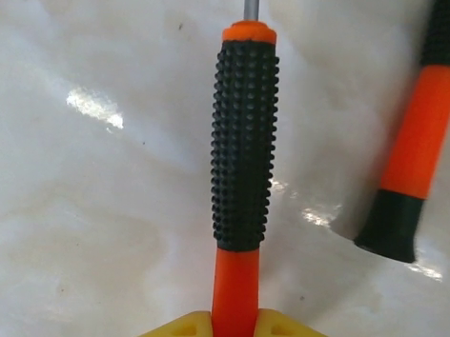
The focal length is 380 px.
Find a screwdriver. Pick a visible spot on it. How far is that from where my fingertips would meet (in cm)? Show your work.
Where the fingertips would meet: pixel (233, 332), depth ≈ 9.4 cm
Screwdriver: pixel (248, 70), depth ≈ 6.9 cm
Forward = object depth − fingertip depth = 6.9 − 9.4 = -2.5 cm
Right of the fingertips ≈ 0.3 cm
Down from the fingertips ≈ -5.7 cm
Total distance = √(forward² + right² + down²) = √((-2.5)² + 0.3² + (-5.7)²) = 6.2 cm
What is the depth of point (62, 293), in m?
0.10
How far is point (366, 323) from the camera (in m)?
0.11
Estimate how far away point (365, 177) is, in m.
0.10
